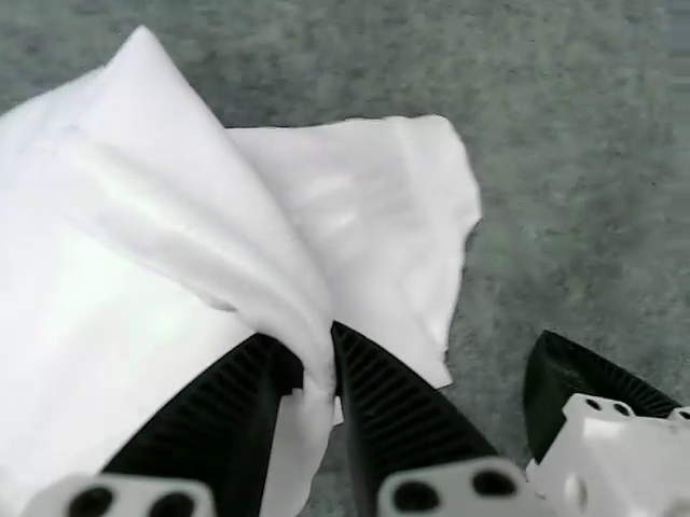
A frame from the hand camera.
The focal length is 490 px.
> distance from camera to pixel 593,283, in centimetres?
About 26.2 centimetres.
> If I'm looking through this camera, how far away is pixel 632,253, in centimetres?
About 27.4 centimetres.
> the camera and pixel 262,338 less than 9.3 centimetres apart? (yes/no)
No.
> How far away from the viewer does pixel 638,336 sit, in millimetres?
About 269 millimetres.
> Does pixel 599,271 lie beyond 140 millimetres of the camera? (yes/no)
Yes.
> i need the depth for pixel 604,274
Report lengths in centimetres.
About 26.6 centimetres.
